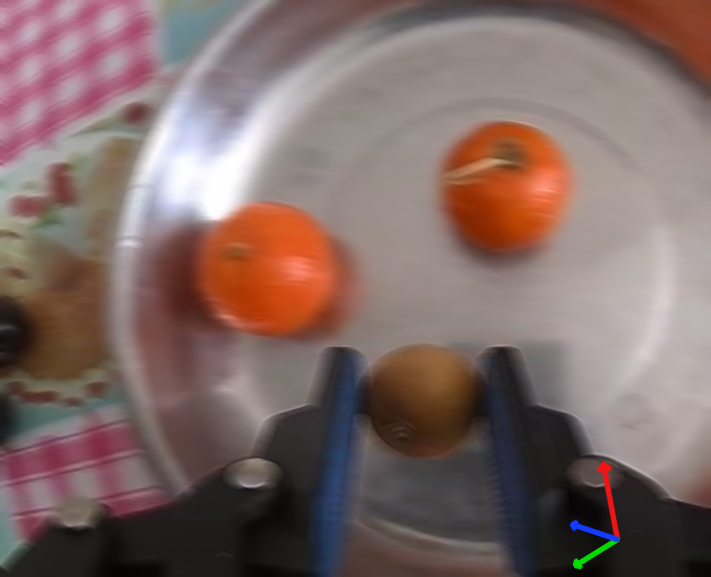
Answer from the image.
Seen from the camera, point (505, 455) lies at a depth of 9.1 centimeters.
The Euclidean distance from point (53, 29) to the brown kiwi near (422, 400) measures 25.2 centimeters.
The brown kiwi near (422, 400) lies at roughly 11.9 centimeters from the camera.
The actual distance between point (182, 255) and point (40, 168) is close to 10.0 centimeters.
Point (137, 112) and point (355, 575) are 18.6 centimeters apart.
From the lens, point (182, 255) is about 18.2 centimeters away.
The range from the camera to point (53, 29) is 23.8 centimeters.
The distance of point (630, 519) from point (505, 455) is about 2.6 centimeters.
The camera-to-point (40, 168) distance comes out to 22.3 centimeters.
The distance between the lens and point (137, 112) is 21.5 centimeters.
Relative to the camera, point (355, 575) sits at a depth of 15.2 centimeters.
